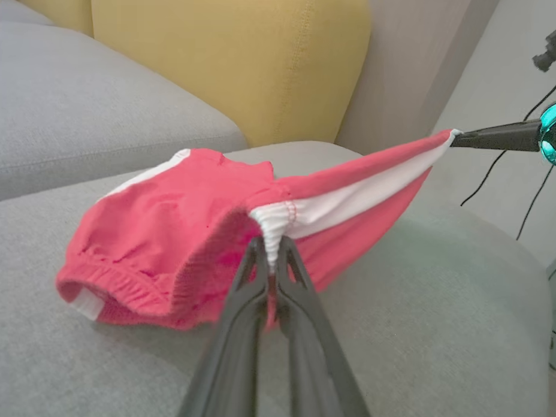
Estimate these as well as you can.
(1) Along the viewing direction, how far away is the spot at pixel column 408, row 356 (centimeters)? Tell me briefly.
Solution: 23.4 centimetres.
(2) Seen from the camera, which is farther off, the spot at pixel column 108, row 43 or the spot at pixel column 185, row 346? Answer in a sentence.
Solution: It would be the spot at pixel column 108, row 43.
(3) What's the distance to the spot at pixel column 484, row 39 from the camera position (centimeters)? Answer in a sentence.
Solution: I'd estimate 84.3 centimetres.
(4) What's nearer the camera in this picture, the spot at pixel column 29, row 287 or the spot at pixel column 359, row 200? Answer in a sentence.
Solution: The spot at pixel column 359, row 200 is nearer.
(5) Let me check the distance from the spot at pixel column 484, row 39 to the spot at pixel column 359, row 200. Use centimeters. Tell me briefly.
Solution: About 101.4 centimetres apart.
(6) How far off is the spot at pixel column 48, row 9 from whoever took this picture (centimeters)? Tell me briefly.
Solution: Close to 140.3 centimetres.
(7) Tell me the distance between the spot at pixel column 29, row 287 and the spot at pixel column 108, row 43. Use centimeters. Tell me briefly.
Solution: Looks like 128.0 centimetres.
